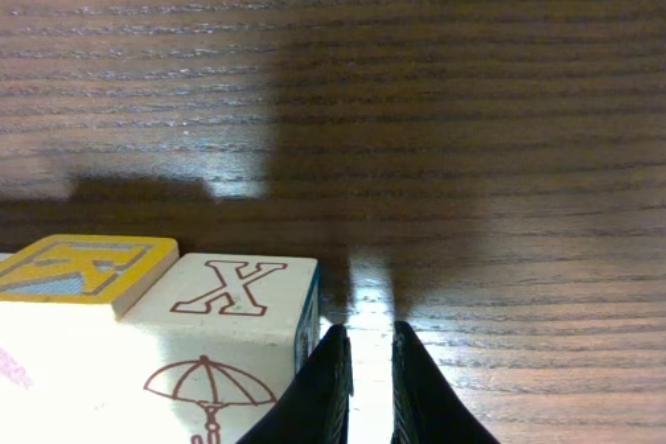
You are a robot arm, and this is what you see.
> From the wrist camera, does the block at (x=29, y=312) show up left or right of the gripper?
left
